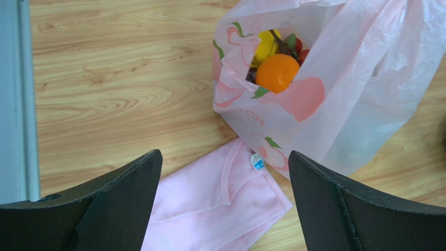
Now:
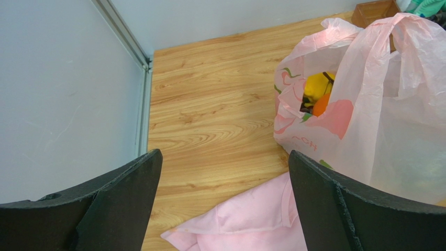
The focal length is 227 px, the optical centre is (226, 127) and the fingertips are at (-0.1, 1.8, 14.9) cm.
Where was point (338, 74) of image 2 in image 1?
[317, 44]
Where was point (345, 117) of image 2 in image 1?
[311, 99]
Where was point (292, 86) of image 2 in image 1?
[241, 47]
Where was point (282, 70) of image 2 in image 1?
[230, 25]
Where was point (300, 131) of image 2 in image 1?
[249, 106]
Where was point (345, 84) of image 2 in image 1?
[323, 59]
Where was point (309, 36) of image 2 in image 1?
out of view
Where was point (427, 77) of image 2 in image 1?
[417, 60]
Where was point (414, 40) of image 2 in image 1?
[426, 8]
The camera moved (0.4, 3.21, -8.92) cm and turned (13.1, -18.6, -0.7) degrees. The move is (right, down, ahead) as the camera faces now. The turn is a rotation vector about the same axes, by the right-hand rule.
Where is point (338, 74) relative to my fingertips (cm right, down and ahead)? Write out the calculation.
In image 1: (317, 44)
Lens distortion: small
Corrected for the turn = (317, 44) rotated by (-13.1, 18.6, 0.7) degrees = (411, 90)
Shift in x = 411 - 338 = 73 px
Pixels from centre = 411 - 226 = 185 px
Depth = (focal length · move right - pixels from centre · move ahead) / shift = (227 · 0.4 - 185 · (-8.92)) / 73 = (90.8 - (-1650.2)) / 73 = 1741 / 73 = 23.8 cm
Right of the camera = (x - centre x) · depth / focal length = (338 - 226) · 23.8 / 227 = 11.7 cm
Down from the camera = (y - centre y) · depth / focal length = (74 - 127) · 23.8 / 227 = -5.6 cm
From the fingertips = (right, down, depth) - fingertips = (11.7, -5.6, 23.8) - (-0.1, 1.8, 14.9) = (11.8, -7.4, 8.9) cm
Between the fingers? no
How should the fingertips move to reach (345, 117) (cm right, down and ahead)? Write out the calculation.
In image 1: (311, 99)
Lens distortion: small
Corrected for the turn = (311, 99) rotated by (-13.1, 18.6, 0.7) degrees = (411, 153)
Shift in x = 411 - 345 = 66 px
Pixels from centre = 411 - 226 = 185 px
Depth = (focal length · move right - pixels from centre · move ahead) / shift = (227 · 0.4 - 185 · (-8.92)) / 66 = (90.8 - (-1650.2)) / 66 = 1741 / 66 = 26.4 cm
Right of the camera = (x - centre x) · depth / focal length = (345 - 226) · 26.4 / 227 = 13.8 cm
Down from the camera = (y - centre y) · depth / focal length = (117 - 127) · 26.4 / 227 = -1.2 cm
From the fingertips = (right, down, depth) - fingertips = (13.8, -1.2, 26.4) - (-0.1, 1.8, 14.9) = (13.9, -3.0, 11.5) cm
Between the fingers? no
